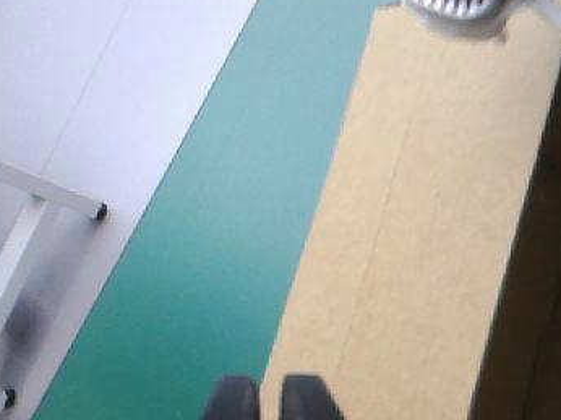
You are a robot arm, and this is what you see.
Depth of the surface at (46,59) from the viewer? 2.31 m
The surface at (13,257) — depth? 1.83 m
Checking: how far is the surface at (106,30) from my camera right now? 2.16 m
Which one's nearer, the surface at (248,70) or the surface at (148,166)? The surface at (248,70)
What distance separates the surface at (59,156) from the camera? 2.09 m
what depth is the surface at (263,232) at 0.60 m
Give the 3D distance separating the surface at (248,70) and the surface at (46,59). 1.80 m
